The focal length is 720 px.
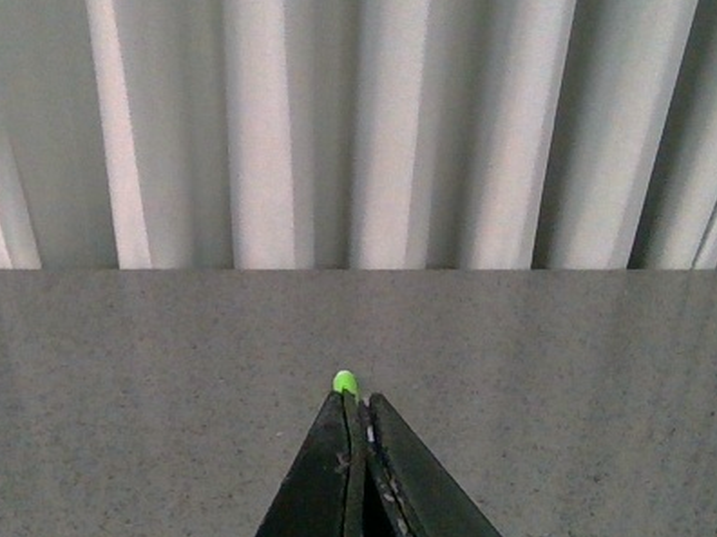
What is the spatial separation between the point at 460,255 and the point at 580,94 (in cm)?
18.0

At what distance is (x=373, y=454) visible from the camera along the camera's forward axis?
8.4cm

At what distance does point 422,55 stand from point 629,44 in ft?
0.523

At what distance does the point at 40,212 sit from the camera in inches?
25.08

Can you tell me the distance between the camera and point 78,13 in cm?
56.8

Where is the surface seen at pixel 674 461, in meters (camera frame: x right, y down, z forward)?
(0.196, 0.121, 0.475)

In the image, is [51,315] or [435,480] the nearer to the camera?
[435,480]

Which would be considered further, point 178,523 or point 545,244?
point 545,244

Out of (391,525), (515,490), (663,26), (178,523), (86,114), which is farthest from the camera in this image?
(86,114)

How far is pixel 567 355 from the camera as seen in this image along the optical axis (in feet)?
1.872

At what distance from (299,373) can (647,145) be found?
1.121 ft

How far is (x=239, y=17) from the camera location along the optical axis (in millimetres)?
549

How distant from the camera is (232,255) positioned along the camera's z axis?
0.699 meters

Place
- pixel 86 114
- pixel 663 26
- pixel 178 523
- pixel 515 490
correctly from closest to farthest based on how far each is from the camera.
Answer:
pixel 178 523 → pixel 515 490 → pixel 663 26 → pixel 86 114

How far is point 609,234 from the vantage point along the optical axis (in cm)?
66.9

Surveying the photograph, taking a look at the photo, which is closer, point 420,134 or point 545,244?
point 420,134

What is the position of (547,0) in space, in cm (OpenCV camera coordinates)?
(13.8, -19.7, 54.1)

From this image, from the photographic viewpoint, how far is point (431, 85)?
582 mm

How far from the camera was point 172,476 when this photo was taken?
1.429 ft

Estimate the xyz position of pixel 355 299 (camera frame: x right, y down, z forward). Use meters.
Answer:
(-0.004, 0.026, 0.629)

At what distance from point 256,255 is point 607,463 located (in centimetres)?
34.8

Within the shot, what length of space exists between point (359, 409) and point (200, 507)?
1.170 feet

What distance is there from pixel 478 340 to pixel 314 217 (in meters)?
0.190
